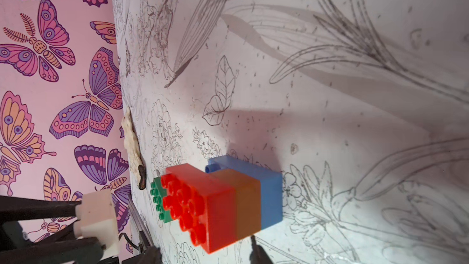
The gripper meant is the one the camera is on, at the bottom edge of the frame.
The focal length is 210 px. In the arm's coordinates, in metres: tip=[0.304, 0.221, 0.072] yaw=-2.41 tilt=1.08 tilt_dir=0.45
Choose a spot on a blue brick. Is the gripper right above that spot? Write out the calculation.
Blue brick: pixel (271, 194)
Spot straight below the gripper: (306, 215)
Offset right in the picture ≈ -0.018 m
Offset up in the picture ≈ 0.008 m
Picture right, in the arm's axes = (cos(yaw), sin(yaw)) = (cos(-2.41), sin(-2.41)) = (-0.744, -0.668)
Picture up, in the arm's axes = (-sin(yaw), cos(yaw)) = (0.668, -0.744)
Move = offset right · picture right + offset up · picture up = -0.018 · (-0.744, -0.668) + 0.008 · (0.668, -0.744) = (0.019, 0.006) m
New position = tip + move = (0.304, 0.221) + (0.019, 0.006) = (0.323, 0.227) m
Length of the move = √(0.019² + 0.006²) = 0.01992 m
Lined up (within 0.02 m)? 0.01992 < 0.02, so yes
